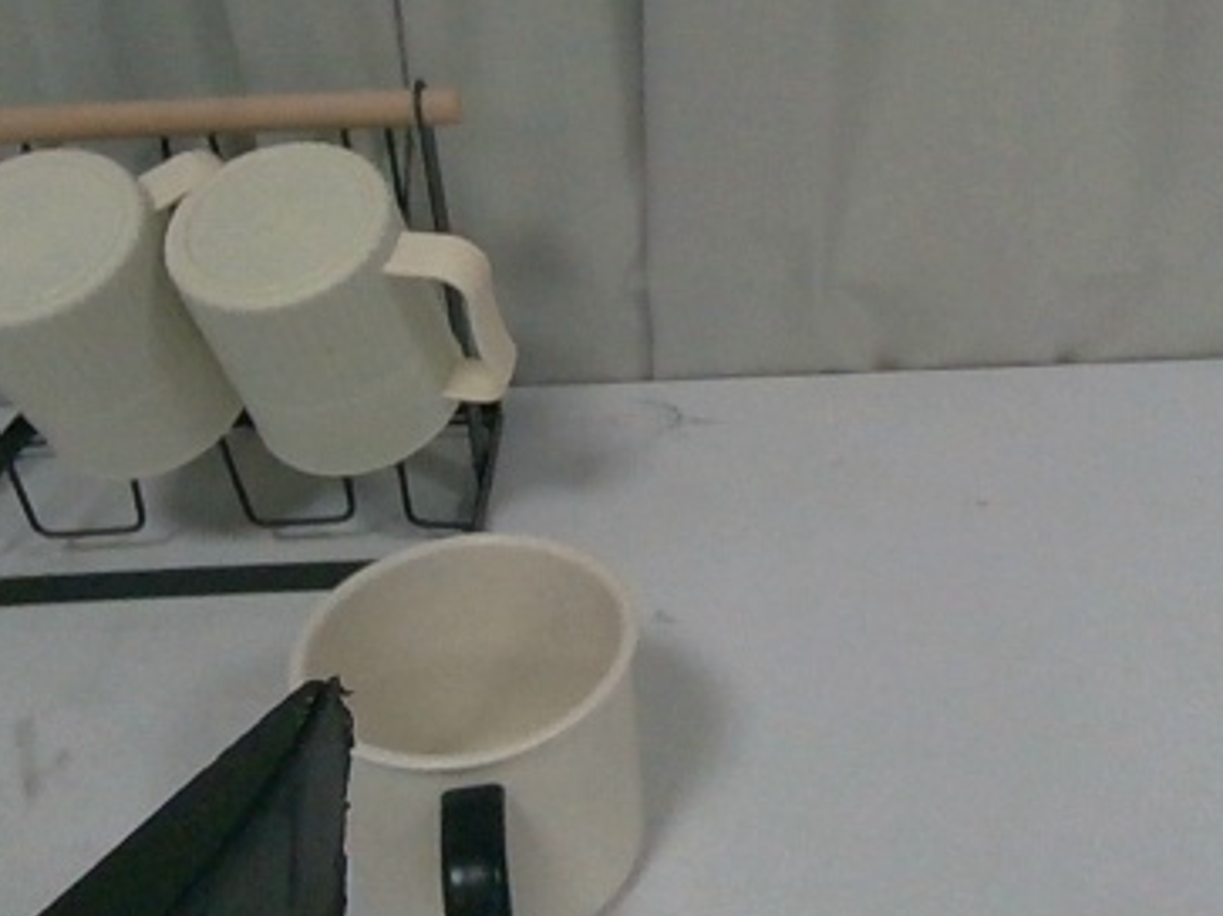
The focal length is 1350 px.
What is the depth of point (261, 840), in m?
0.08
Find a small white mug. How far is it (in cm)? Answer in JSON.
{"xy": [38, 260], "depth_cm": 42.8}
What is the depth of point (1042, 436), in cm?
61.0
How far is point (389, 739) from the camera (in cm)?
41.8
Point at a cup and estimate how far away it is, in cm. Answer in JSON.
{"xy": [480, 655], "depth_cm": 43.1}
